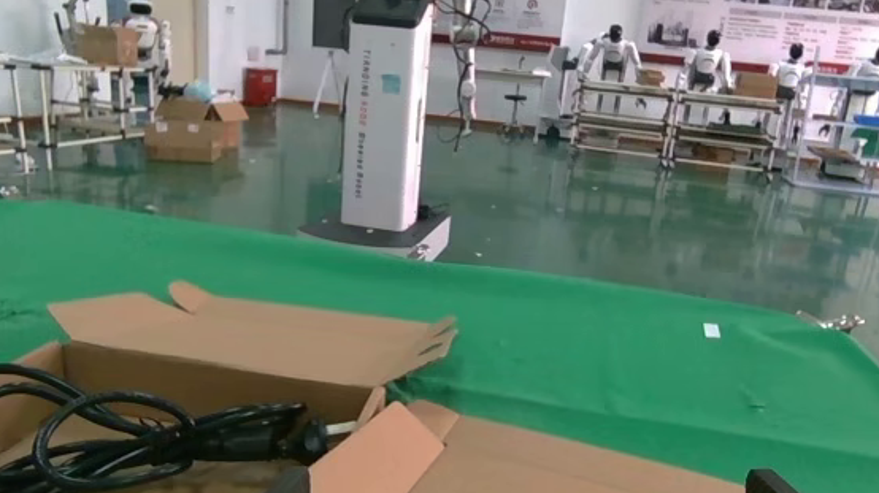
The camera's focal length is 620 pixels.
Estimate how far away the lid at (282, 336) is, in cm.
51.0
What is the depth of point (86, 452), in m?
0.388
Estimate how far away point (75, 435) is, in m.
0.425
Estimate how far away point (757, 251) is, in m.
3.724
